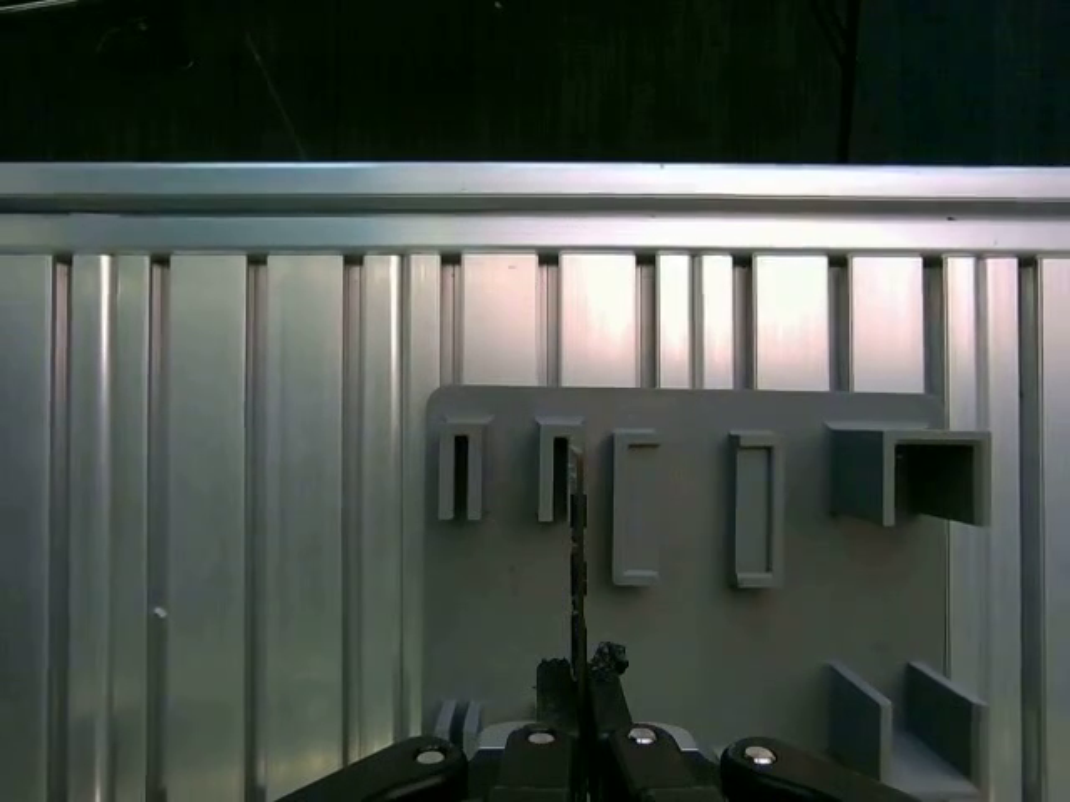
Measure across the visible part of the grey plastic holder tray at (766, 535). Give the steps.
Actual size ≈ 20.7 cm
Edge pixels: (426, 587), (946, 596)
Apparent size = √((946 − 426)² + (596 − 587)²) = 520 px
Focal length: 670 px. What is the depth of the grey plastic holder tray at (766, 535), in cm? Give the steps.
Depth = focal length × actual size / apparent size = 670 × 20.7 / 520 = 26.7 cm
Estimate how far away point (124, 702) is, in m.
0.264
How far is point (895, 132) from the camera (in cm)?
111.1
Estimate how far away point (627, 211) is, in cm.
27.0
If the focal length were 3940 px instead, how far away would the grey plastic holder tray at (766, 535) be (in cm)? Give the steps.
Depth = focal length × actual size / apparent size = 3940 × 20.7 / 520 = 156.8 cm
